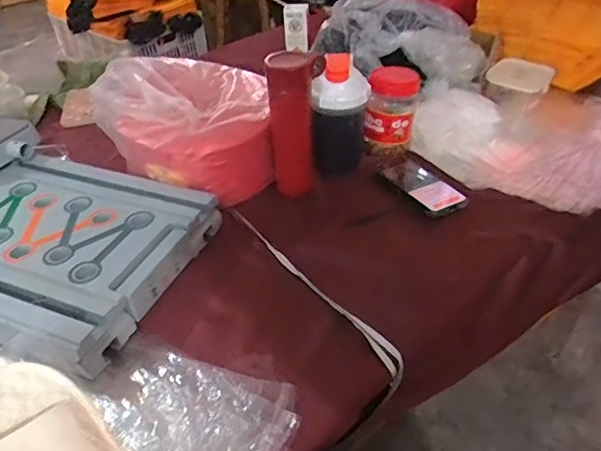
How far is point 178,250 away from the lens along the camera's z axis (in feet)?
2.226

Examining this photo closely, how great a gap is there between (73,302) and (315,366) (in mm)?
293

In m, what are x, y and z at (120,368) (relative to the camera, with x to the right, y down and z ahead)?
(-0.213, 0.169, 0.583)

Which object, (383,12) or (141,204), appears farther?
(383,12)

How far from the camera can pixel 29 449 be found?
0.323m

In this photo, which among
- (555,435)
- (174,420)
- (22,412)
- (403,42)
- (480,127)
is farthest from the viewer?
(555,435)

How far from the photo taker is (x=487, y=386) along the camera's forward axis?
1.362m

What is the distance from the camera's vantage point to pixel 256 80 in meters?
0.891

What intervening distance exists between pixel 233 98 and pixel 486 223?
457mm

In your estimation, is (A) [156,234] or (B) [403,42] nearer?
(A) [156,234]

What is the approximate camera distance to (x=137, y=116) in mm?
737

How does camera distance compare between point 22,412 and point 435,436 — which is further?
point 435,436

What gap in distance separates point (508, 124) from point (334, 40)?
433 millimetres

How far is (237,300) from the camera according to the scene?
2.142 feet

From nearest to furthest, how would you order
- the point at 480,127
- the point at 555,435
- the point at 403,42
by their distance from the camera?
the point at 480,127 → the point at 403,42 → the point at 555,435

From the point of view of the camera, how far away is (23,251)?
0.661 m

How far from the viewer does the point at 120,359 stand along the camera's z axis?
59.5 cm

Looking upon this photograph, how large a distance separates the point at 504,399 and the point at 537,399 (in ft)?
0.289

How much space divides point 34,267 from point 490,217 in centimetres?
65.4

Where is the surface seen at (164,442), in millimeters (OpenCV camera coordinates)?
(-137, 218, 496)

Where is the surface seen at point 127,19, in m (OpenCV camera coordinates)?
(-0.890, -1.055, 2.531)

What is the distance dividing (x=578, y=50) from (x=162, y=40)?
2130mm

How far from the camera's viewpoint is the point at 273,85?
0.721m
